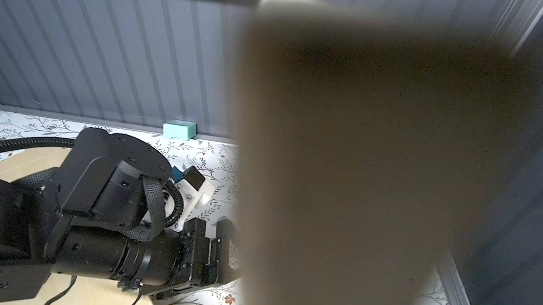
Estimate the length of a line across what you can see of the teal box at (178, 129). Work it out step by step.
Actual size ~ 7.2 cm
Edges: (163, 127), (195, 132)
Size in pixels = sqrt((195 - 163)**2 + (132 - 127)**2) = 32 px
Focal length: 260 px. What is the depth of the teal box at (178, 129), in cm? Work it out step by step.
Depth = focal length * actual size / size in pixels = 260 * 7.2 / 32 = 58.5 cm
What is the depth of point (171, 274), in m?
0.270
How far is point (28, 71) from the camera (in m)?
0.613
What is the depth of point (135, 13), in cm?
49.8
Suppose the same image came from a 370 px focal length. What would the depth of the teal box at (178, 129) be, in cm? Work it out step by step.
Depth = focal length * actual size / size in pixels = 370 * 7.2 / 32 = 83.2 cm
